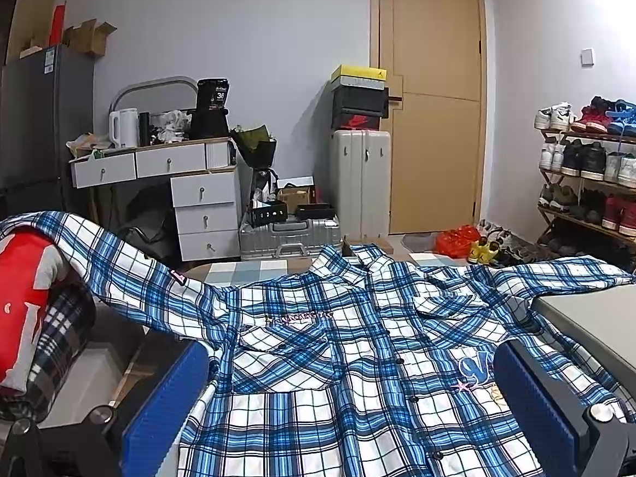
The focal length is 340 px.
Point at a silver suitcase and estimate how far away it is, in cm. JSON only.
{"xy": [293, 237], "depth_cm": 150.6}
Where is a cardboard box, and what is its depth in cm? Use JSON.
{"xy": [96, 42], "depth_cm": 131.7}
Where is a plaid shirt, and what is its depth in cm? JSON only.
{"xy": [354, 442], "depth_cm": 33.5}
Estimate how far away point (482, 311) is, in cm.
62.0
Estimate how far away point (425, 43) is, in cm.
197.5
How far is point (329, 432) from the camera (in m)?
0.357
